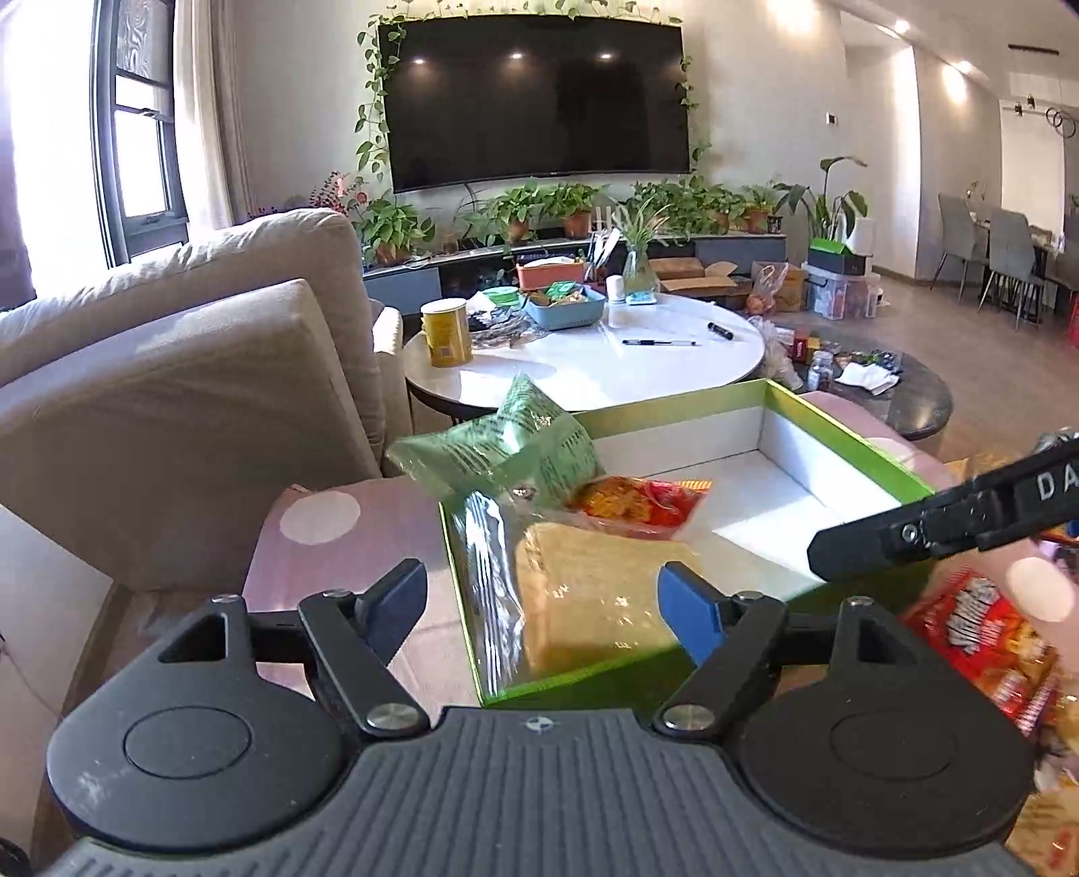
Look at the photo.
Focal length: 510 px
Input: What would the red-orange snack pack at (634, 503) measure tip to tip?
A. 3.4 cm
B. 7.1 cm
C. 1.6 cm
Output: B
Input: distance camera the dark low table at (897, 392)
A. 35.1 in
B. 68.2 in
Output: A
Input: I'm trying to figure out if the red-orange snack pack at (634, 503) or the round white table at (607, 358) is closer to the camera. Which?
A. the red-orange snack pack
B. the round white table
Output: A
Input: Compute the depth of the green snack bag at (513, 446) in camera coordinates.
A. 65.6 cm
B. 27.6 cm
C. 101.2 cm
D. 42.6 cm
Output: B
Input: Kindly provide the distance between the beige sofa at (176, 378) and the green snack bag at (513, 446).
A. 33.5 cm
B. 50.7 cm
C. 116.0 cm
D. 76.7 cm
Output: A
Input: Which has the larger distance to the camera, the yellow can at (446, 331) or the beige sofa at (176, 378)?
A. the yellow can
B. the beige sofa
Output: A
